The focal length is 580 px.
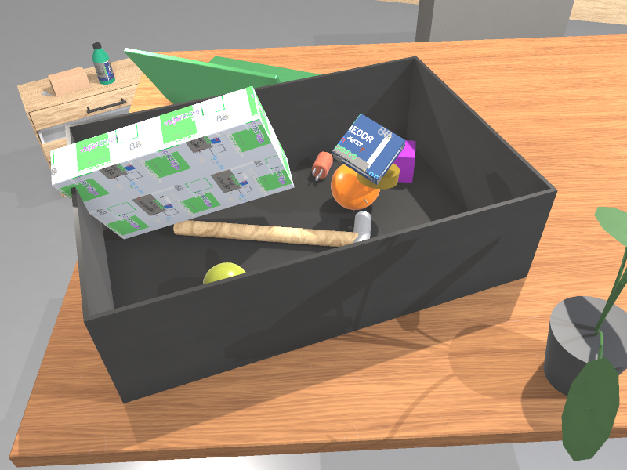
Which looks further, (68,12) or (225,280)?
(68,12)

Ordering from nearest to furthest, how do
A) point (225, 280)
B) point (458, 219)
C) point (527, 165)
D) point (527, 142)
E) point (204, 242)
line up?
point (225, 280) → point (458, 219) → point (527, 165) → point (204, 242) → point (527, 142)

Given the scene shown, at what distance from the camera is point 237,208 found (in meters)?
0.992

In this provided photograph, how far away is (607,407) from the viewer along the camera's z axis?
531mm

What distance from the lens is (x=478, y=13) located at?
2126mm

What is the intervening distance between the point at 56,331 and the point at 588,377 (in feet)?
2.229

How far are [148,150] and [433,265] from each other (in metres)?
0.405

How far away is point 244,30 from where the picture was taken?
3.474 metres

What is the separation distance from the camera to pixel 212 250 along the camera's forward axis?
36.26 inches

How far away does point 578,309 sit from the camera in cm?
70.7

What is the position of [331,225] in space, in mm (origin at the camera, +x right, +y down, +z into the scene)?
(29, -16, 957)

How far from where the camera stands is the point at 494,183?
0.878 meters

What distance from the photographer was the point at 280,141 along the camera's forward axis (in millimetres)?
1037

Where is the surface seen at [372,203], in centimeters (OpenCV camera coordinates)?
(10.2, -5.5, 99.5)

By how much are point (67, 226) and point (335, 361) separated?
5.887 ft

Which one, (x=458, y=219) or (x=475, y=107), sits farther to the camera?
(x=475, y=107)

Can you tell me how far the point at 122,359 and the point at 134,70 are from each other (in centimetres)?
187.1

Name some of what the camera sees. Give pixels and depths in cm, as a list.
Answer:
- box [175,165]: 78.6 cm
- hammer [278,232]: 91.3 cm
